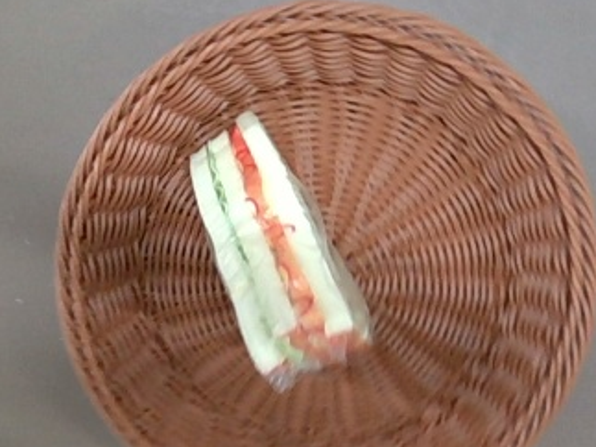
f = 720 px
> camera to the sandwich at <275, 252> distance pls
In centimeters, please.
34.2 cm.
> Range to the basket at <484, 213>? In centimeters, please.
42.0 cm.
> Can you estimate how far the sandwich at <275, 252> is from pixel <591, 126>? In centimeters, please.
21.2 cm.
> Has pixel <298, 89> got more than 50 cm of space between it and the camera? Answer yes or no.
No.
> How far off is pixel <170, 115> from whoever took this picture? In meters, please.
0.394 m.
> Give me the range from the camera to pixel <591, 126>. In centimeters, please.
42.6 cm.
